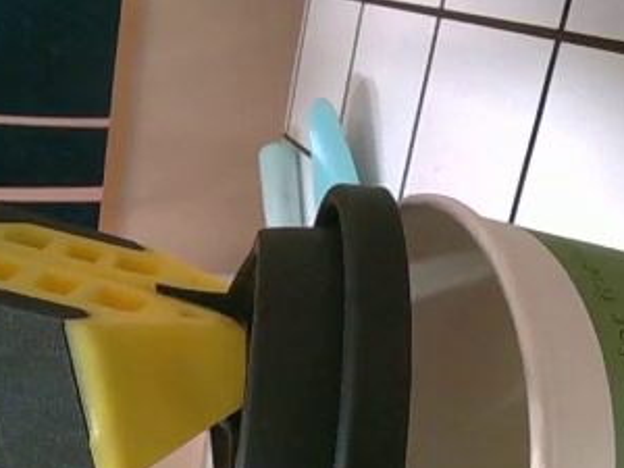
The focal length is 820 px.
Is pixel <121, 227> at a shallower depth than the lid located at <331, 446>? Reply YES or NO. NO
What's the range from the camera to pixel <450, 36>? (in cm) 37.5 centimetres
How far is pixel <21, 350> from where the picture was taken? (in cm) 15.0 centimetres
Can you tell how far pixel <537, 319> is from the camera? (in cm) 11.9 centimetres
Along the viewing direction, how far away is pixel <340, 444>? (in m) 0.109 metres
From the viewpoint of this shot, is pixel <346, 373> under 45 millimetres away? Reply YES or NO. NO
